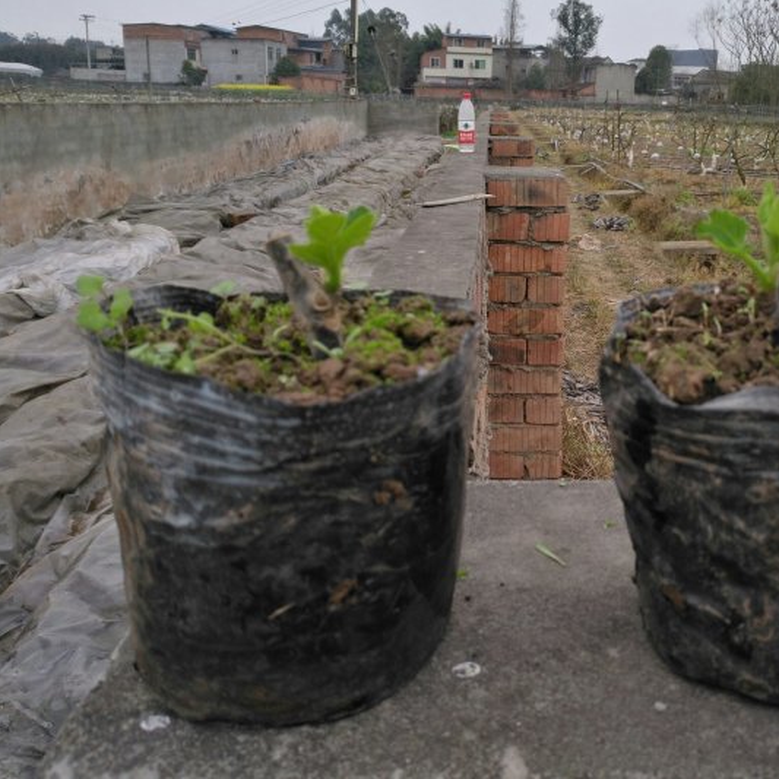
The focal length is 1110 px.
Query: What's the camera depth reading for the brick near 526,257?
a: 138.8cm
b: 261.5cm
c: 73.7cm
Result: b
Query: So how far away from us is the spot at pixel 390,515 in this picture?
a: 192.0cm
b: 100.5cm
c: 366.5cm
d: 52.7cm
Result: b
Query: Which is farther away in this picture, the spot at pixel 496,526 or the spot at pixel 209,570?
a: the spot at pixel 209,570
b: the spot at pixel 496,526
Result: b
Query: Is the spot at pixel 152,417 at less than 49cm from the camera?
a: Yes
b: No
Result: b
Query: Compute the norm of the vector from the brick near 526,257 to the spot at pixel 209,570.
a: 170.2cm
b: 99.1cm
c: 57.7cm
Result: a
